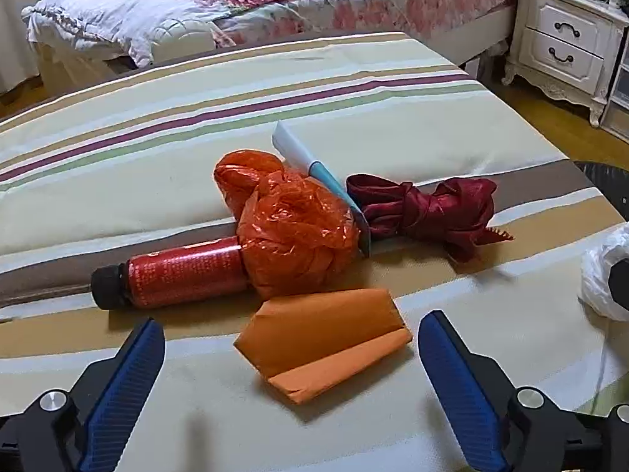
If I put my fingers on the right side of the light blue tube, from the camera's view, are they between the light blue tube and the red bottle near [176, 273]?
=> no
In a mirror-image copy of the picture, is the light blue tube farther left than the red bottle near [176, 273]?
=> yes
